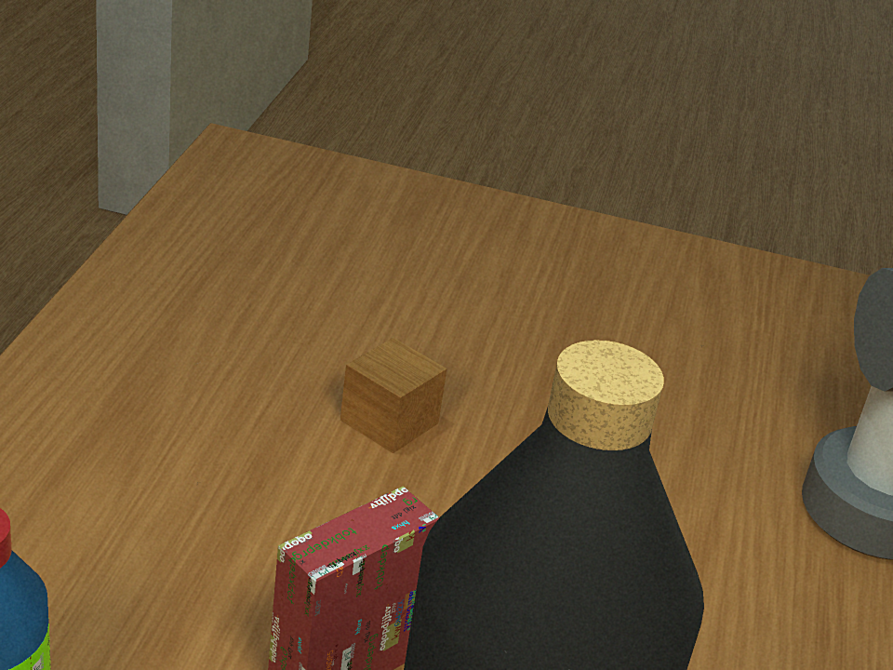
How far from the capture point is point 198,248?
1.012 m

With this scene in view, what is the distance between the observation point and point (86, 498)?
0.793 m

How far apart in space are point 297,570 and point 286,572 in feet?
0.034

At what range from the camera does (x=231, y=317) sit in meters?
0.949

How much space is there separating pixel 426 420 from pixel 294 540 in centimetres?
22.8

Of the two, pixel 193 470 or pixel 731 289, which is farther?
pixel 731 289

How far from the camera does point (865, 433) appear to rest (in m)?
0.824

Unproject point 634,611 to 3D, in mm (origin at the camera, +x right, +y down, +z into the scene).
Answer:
(54, 79, 417)

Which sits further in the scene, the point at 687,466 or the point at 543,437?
the point at 687,466

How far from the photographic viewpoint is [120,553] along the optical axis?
29.99 inches

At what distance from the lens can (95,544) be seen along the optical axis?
30.10 inches

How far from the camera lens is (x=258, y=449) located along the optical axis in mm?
844

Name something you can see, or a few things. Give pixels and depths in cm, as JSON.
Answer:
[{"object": "box", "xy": [350, 588], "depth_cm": 65.5}]

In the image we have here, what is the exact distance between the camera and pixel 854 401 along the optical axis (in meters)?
0.959

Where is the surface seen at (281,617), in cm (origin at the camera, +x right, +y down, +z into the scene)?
(-7.5, 12.8, 66.8)

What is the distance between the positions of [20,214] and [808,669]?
2.100 metres

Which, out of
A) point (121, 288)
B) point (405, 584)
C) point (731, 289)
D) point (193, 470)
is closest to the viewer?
point (405, 584)

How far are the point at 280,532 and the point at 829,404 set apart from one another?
14.98 inches
